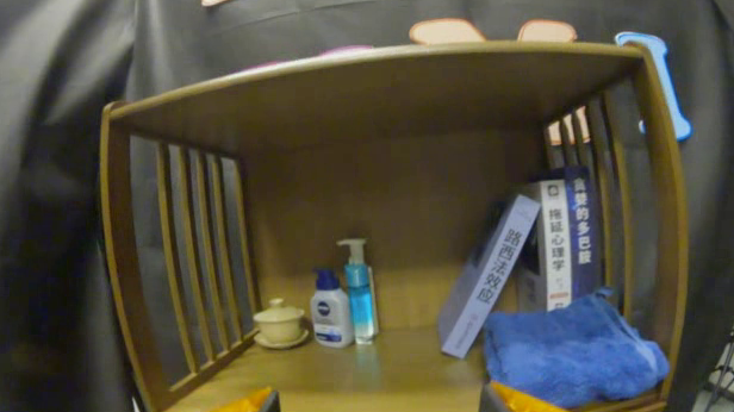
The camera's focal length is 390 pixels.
distance from camera to the countertop at pixel (348,391)? No need to be exact.
Answer:
397 mm
Which is further into the scene, pixel (595,207) or pixel (82,95)?
Answer:
pixel (82,95)
Please report the distance between the lens and the folded blue towel at pixel (572,351). No need to be exact.
Answer:
307 mm
